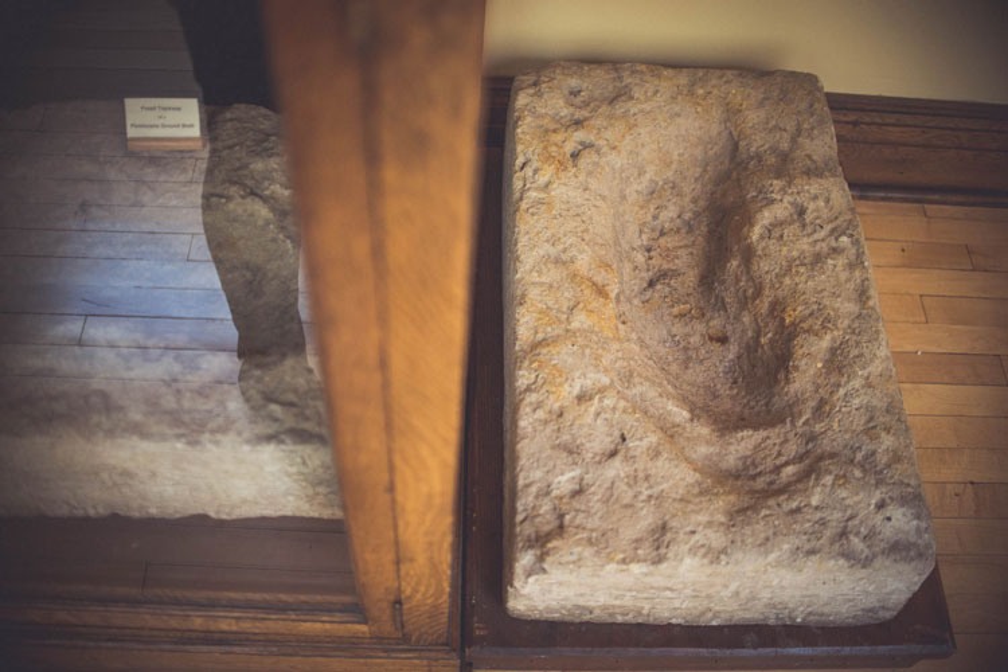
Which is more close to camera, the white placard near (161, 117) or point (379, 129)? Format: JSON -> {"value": "point (379, 129)"}
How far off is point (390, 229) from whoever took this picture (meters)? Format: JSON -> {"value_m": 1.089}
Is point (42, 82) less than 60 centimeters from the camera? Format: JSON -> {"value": false}
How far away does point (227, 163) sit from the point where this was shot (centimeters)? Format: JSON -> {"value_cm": 168.2}
